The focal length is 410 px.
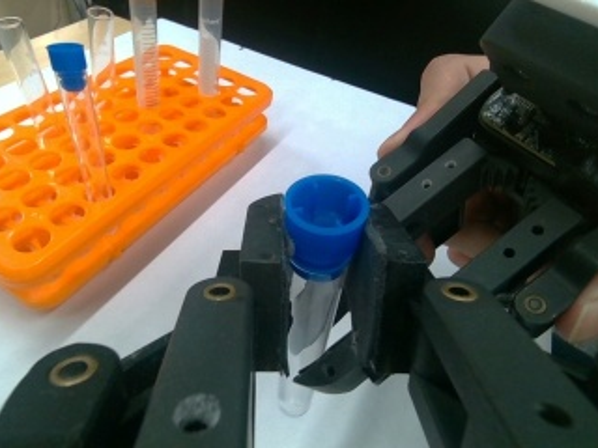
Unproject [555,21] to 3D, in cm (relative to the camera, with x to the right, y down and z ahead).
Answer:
(5.6, -4.4, 9.2)

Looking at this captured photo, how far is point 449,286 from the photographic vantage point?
76mm

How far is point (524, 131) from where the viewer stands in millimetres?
123

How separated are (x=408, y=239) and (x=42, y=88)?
251 mm

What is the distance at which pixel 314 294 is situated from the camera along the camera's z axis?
0.100 metres

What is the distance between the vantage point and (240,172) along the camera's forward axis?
0.334 meters

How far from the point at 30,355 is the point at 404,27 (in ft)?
3.033

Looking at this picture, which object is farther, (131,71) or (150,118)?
(131,71)

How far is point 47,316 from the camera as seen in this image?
8.73 inches

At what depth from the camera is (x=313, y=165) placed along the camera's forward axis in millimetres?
355

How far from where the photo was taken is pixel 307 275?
9.7 centimetres

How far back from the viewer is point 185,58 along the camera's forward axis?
35.3 centimetres

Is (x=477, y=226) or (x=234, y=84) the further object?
(x=234, y=84)

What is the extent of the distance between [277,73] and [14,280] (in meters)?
0.355

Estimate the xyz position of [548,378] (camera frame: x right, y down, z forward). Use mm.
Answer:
(33, 20, 55)

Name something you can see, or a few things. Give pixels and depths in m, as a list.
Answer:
- tube (307,327): 0.108 m

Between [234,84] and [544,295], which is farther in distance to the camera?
[234,84]

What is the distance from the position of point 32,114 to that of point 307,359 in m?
0.260
